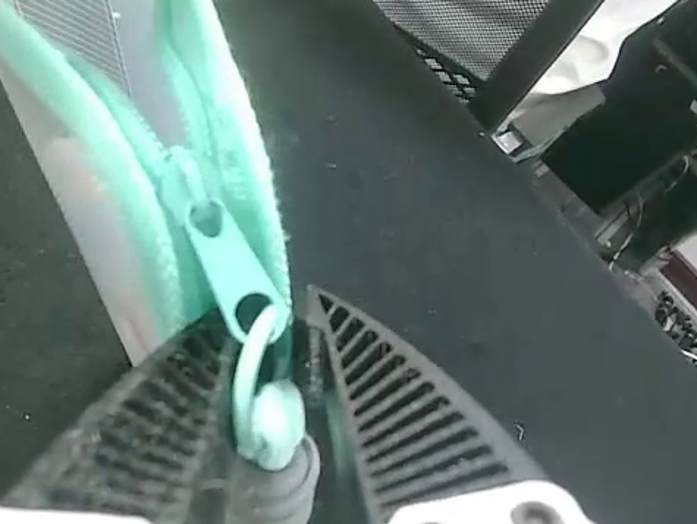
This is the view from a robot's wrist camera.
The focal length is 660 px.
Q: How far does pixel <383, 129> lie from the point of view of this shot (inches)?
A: 17.1 in
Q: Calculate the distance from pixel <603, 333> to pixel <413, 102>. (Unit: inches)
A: 7.8 in
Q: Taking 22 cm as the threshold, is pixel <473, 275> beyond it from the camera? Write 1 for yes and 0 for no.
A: 1
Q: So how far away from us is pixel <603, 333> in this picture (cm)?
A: 43.3 cm
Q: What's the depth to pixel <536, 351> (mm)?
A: 400 mm
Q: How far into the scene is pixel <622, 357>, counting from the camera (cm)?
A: 43.2 cm
